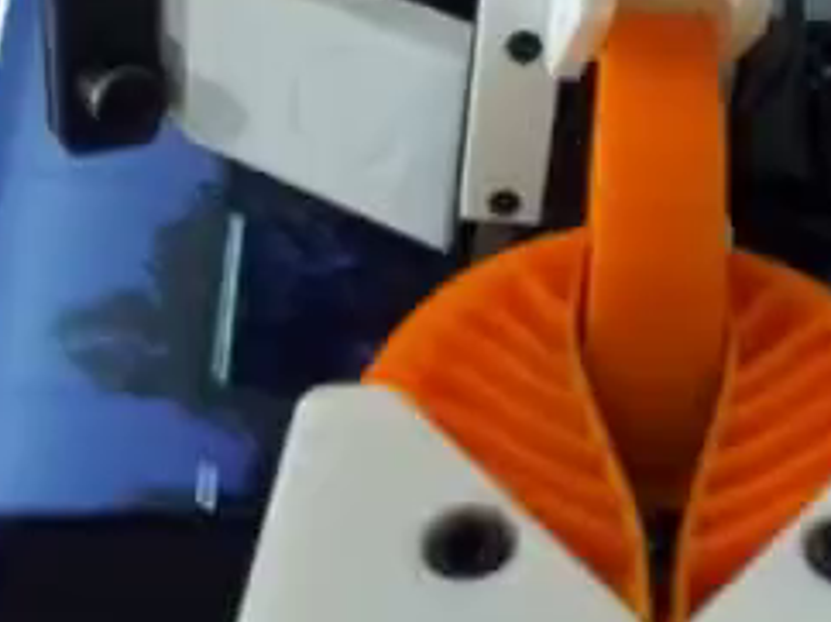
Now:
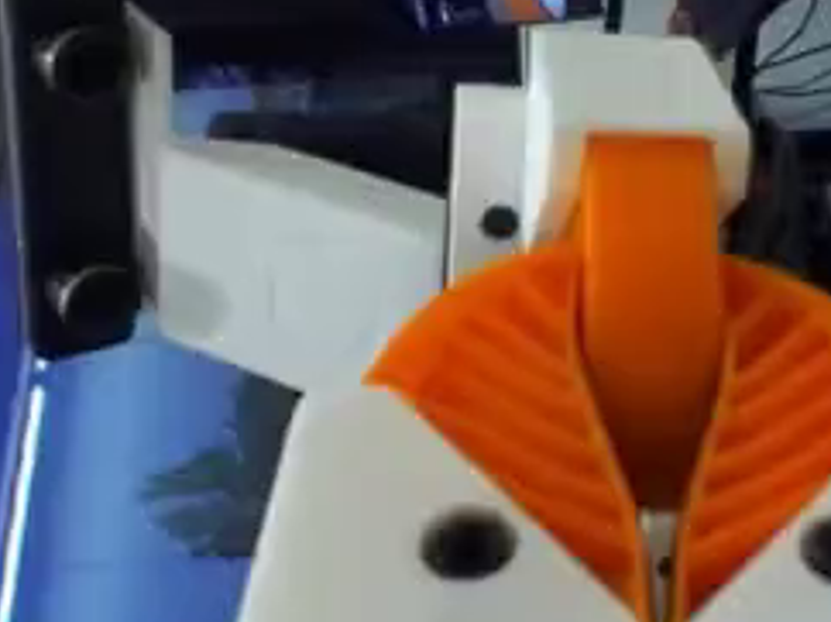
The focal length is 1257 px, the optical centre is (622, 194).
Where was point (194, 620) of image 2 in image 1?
[112, 447]
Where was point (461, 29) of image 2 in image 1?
out of view
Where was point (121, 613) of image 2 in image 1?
[39, 434]
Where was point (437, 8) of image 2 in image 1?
out of view
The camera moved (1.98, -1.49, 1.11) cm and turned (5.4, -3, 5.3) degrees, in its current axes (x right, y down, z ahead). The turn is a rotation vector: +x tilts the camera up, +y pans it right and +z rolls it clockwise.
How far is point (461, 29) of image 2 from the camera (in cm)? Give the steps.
Match in image 1: out of view, so can't triangulate
Depth ≈ 215.5 cm
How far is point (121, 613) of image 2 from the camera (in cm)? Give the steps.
Match in image 1: (39, 434)
Lens distortion: small
Corrected for the turn = (39, 434) rotated by (-5.4, 3, -5.3) degrees = (134, 603)
Shift in x = 134 - 121 = 13 px
Pixels from centre = 134 - 622 = -488 px
Depth = (focal length * move right - pixels from centre * move ahead) / shift = (1257 * 1.98 - (-488) * 1.11) / 13 = (2488.86 - (-541.68)) / 13 = 3030.54 / 13 = 233.1 cm
